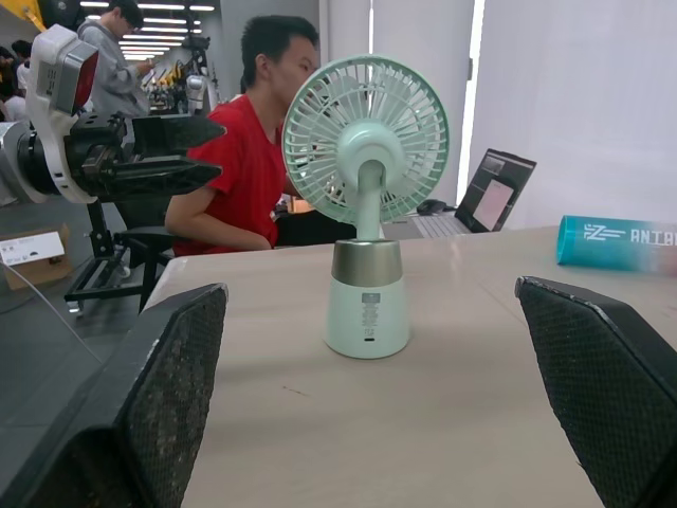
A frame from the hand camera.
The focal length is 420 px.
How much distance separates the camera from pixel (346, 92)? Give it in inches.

13.5 inches

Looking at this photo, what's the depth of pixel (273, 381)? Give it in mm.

335 millimetres

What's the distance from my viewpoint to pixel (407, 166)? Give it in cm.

36.1 centimetres

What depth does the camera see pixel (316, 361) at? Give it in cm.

36.0 centimetres

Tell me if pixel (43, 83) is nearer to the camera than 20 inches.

yes

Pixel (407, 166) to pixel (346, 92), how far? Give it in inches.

3.2 inches

